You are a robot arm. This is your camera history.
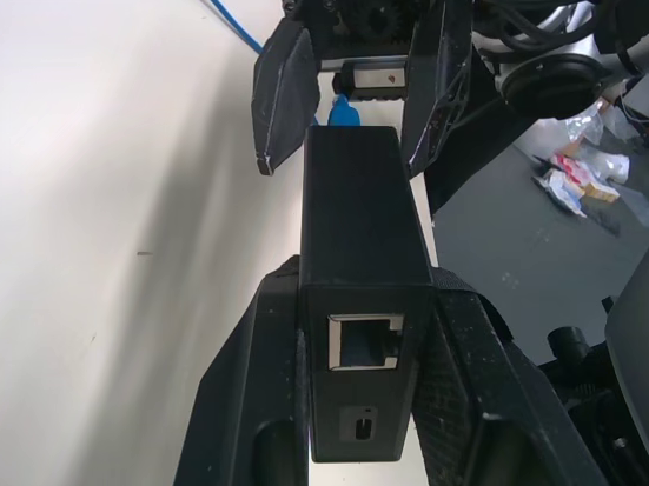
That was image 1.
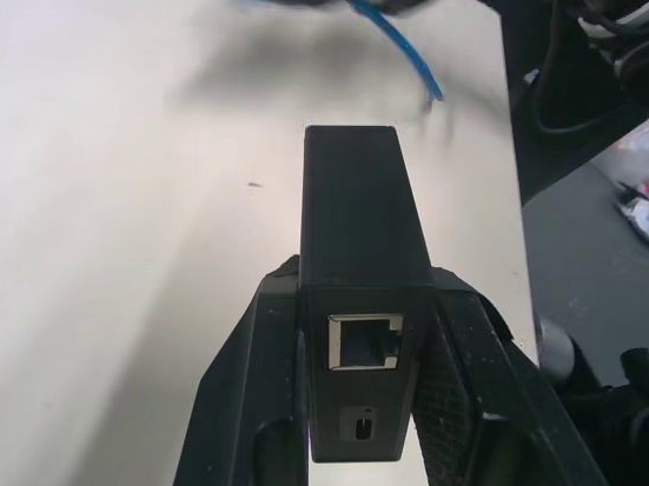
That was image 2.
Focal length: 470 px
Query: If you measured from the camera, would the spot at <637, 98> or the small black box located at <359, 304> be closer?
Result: The small black box located at <359, 304>.
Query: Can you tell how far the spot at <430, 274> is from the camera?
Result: Roughly 7.2 centimeters.
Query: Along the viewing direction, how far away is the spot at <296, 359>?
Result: Roughly 6.5 centimeters.
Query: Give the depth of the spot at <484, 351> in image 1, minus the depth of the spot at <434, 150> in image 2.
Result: -25.1 centimeters.
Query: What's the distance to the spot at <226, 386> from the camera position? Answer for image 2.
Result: Roughly 6.4 centimeters.
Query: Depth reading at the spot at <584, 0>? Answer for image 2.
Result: Roughly 30.2 centimeters.
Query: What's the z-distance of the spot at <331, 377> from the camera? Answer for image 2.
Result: Roughly 8.0 centimeters.
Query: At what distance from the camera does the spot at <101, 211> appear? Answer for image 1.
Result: Roughly 20.3 centimeters.
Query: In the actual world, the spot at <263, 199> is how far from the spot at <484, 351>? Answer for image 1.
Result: Roughly 20.6 centimeters.
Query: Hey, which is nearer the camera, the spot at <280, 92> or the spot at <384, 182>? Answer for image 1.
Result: The spot at <384, 182>.
